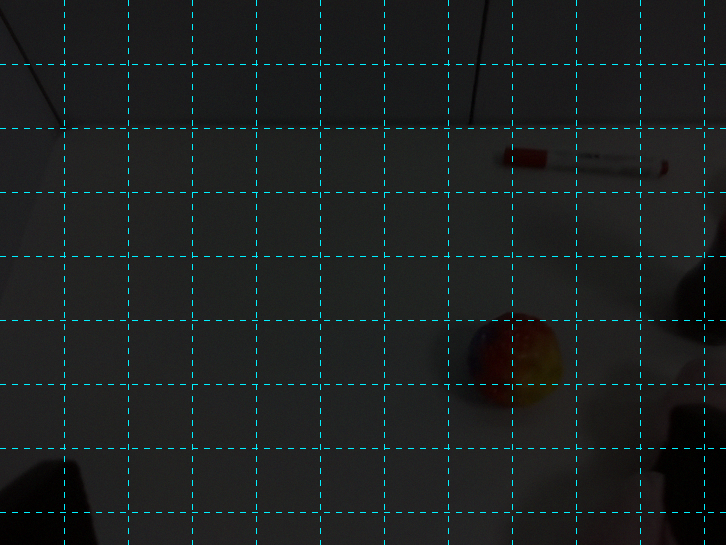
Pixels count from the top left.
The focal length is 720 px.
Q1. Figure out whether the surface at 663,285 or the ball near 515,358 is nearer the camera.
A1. The ball near 515,358.

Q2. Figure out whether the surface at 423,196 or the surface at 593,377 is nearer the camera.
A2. The surface at 593,377.

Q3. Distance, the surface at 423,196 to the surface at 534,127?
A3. 13.5cm.

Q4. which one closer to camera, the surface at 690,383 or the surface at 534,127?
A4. The surface at 690,383.

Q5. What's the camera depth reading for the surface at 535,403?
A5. 52.9cm.

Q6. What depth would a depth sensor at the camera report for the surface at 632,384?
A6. 53.7cm.

